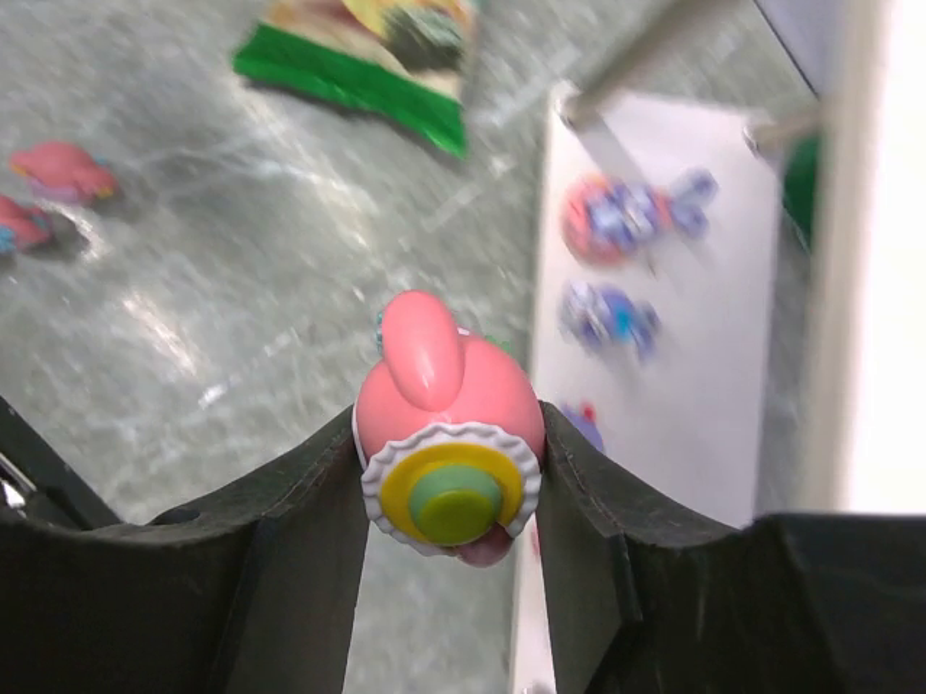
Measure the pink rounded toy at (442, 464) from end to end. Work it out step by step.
Actual size: about 4.5 cm
Edge pixels: (416, 548), (482, 338)
Size in pixels = sqrt((482 - 416)^2 + (548 - 338)^2) = 220 px
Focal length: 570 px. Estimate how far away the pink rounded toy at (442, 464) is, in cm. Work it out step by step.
Depth = focal length * actual size / size in pixels = 570 * 4.5 / 220 = 11.7 cm
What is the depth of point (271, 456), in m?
0.460
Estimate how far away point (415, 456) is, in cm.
10.5
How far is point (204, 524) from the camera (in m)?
0.070
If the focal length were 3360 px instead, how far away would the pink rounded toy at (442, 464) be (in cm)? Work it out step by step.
Depth = focal length * actual size / size in pixels = 3360 * 4.5 / 220 = 68.7 cm
